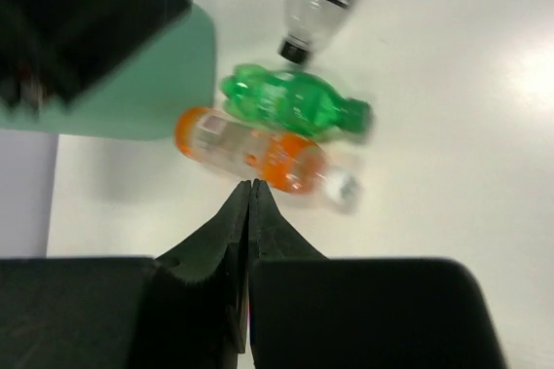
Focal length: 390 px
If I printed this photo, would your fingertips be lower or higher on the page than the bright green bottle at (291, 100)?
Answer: lower
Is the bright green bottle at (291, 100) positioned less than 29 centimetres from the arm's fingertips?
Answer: yes
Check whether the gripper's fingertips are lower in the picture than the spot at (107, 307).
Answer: no
